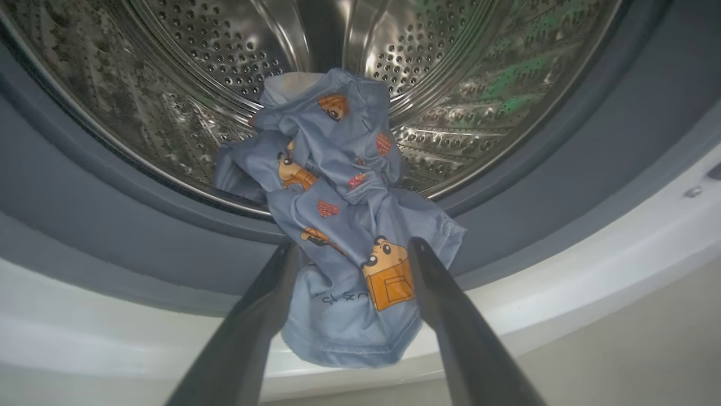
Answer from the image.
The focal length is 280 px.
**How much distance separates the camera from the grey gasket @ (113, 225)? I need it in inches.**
5.3

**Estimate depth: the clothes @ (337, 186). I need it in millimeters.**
231

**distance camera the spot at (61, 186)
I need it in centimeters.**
11.8

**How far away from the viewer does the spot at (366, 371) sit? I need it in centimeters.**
24.2

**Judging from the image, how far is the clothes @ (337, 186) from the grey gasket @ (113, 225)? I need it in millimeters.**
145

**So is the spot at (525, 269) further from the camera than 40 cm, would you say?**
no

